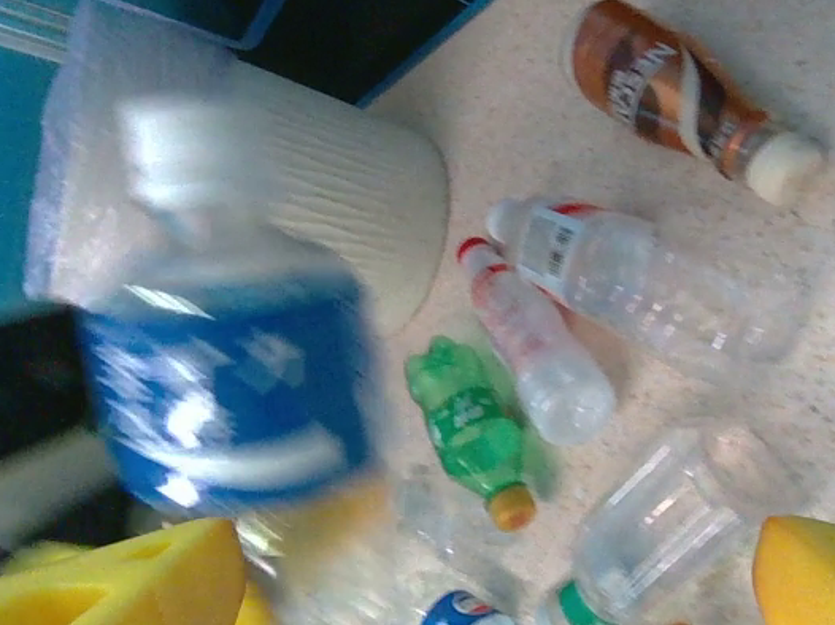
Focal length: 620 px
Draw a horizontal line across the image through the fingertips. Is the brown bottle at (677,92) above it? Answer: Yes.
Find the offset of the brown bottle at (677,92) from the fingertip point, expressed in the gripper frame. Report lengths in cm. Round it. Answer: The move is 9 centimeters to the right, 4 centimeters up and 26 centimeters forward.
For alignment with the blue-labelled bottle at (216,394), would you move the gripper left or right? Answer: From what I can see, left.
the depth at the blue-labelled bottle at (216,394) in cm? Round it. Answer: I'd estimate 13 centimeters.
